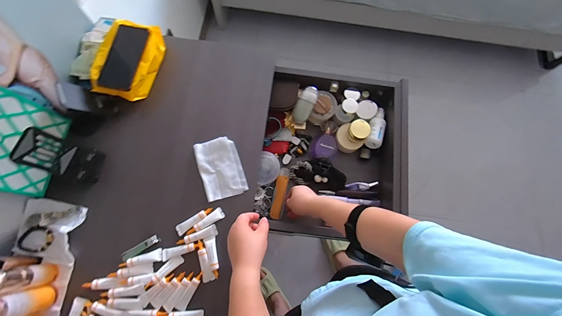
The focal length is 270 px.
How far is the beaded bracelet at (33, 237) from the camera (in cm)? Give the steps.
Endpoints: (17, 239), (54, 239)
Physical size ~ 7.5 cm
Size in the image = 54 - 17 = 37 px
Distance = focal length * physical size / size in the image = 270 * 7.5 / 37 = 54.7 cm
